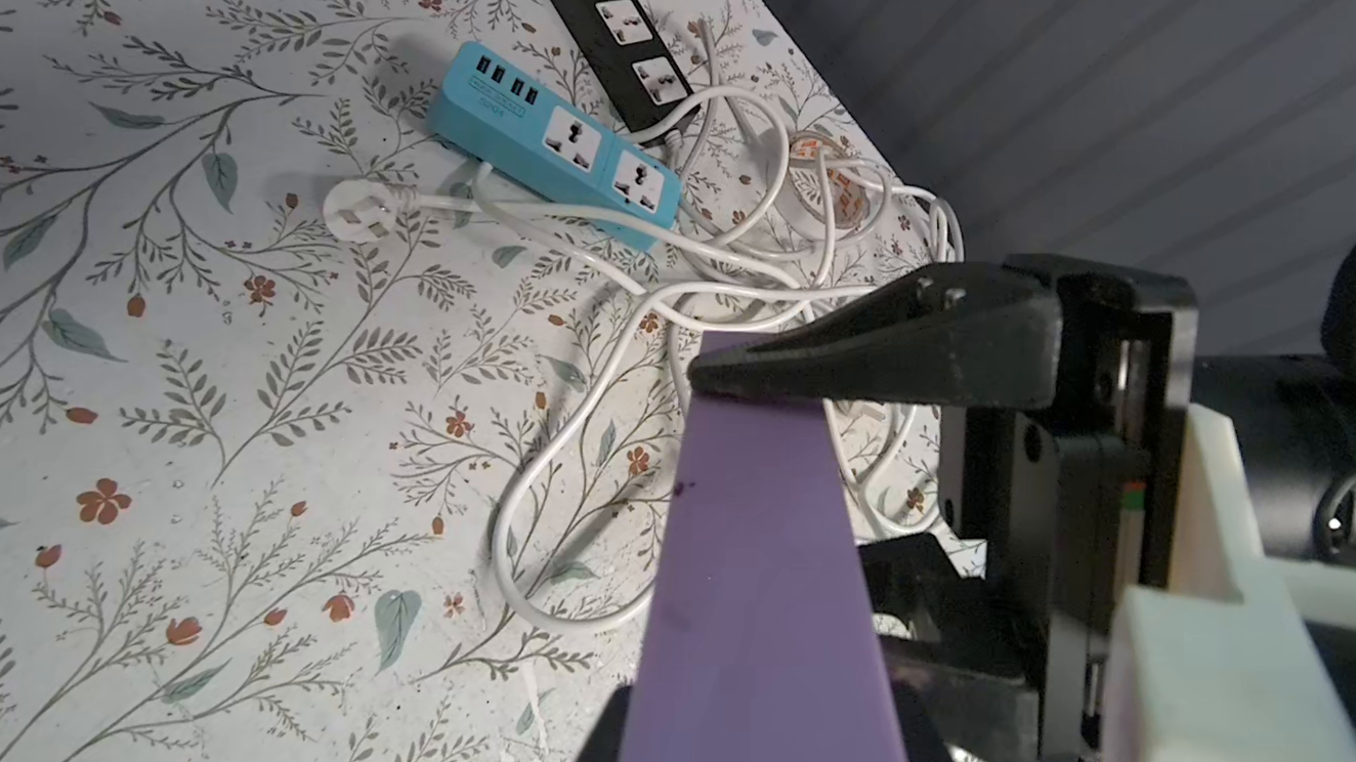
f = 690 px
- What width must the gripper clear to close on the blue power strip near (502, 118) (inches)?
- Close to 2.3 in.
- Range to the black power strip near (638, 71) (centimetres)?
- The depth is 50.5 cm.
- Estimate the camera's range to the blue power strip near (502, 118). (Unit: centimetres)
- It's 41.3 cm away.
